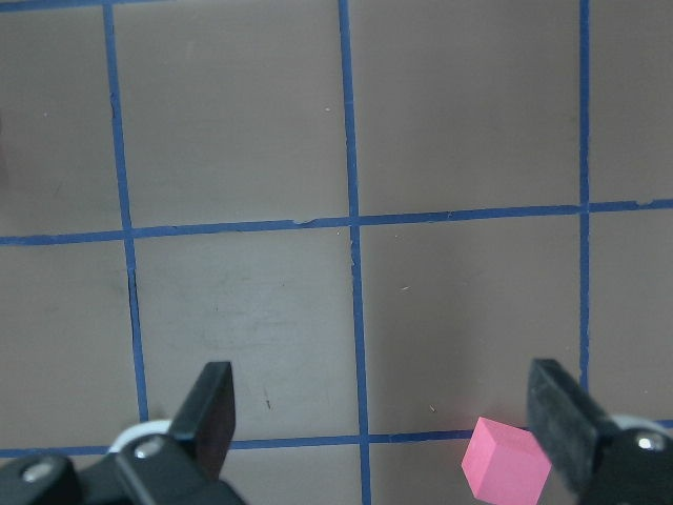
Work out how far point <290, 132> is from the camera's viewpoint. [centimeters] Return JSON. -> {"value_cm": 50.1}
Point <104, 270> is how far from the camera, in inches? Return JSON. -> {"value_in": 20.3}
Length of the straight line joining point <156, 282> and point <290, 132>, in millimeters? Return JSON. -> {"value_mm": 211}
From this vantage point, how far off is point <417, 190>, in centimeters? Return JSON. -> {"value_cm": 50.6}
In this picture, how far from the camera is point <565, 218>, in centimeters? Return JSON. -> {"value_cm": 50.7}
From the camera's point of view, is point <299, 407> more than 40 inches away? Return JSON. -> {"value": false}
